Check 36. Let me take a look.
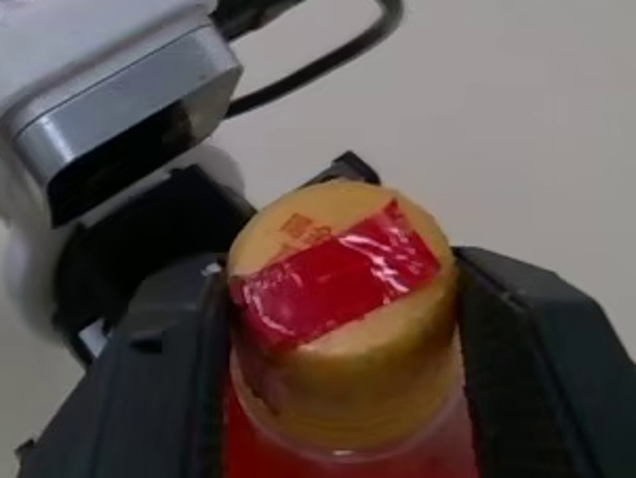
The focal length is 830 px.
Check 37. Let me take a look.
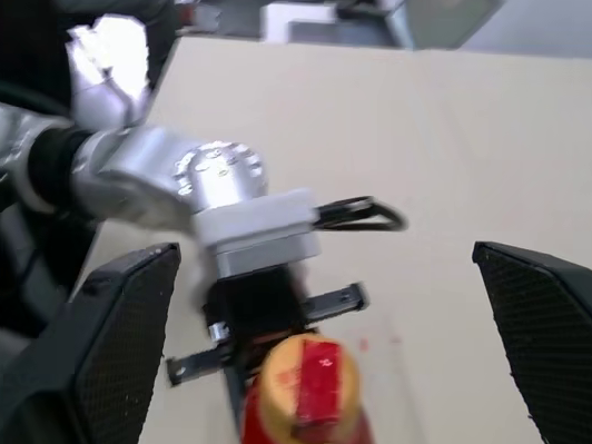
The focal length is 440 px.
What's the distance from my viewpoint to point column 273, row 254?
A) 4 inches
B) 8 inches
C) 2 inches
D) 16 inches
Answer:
B
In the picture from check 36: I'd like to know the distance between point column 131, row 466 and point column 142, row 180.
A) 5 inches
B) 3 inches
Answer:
A
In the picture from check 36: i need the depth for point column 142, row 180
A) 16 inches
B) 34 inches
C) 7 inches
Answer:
C
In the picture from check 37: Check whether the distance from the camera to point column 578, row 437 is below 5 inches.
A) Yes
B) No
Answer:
A
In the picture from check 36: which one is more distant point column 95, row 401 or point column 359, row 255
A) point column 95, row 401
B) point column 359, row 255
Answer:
B
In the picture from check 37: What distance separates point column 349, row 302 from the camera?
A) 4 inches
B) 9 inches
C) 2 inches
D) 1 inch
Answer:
B
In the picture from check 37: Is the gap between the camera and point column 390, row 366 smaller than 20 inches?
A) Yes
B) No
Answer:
A
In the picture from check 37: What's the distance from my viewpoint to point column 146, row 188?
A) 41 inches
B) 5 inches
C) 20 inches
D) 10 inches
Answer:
D
